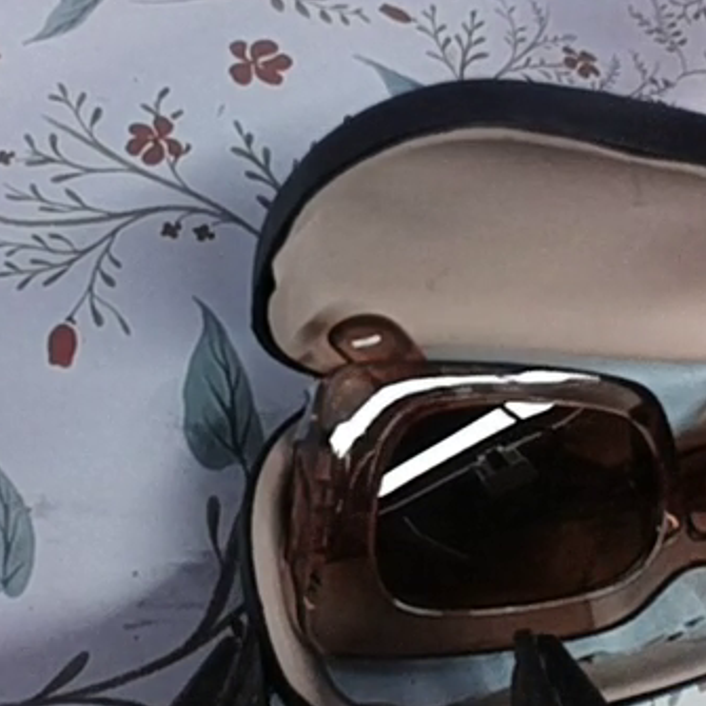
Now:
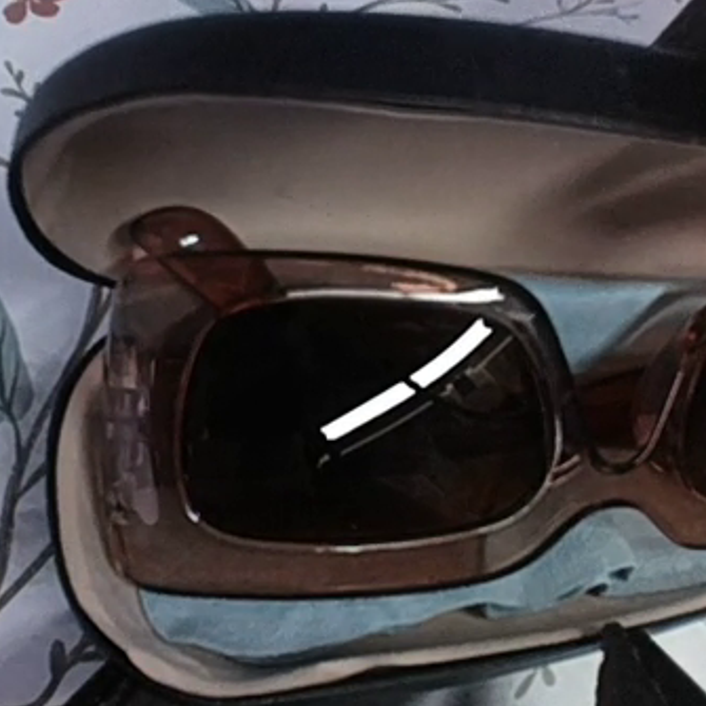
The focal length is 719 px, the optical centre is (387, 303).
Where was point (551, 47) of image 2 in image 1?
moved
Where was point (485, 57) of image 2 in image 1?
moved
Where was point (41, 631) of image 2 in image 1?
hidden
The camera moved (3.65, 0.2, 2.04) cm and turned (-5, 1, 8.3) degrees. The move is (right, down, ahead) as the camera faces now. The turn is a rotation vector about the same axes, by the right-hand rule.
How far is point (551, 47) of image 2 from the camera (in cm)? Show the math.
Match in image 1: it moved, so can't triangulate
Depth by eye: about 6.5 cm
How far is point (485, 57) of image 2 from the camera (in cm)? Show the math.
Match in image 1: it moved, so can't triangulate
Depth by eye: about 6.2 cm
